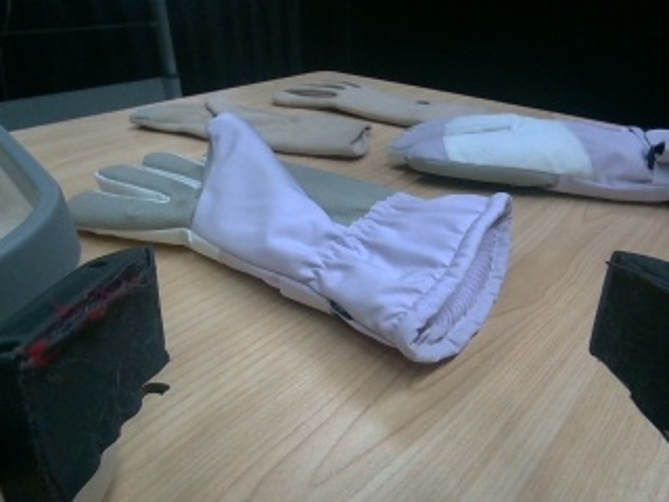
lens-to-lilac glove near (331, 235) distance: 20.2cm
lens-to-point at (124, 36) distance: 151.1cm
lens-to-point at (379, 88) distance: 60.5cm
lens-to-point at (316, 164) distance: 36.4cm
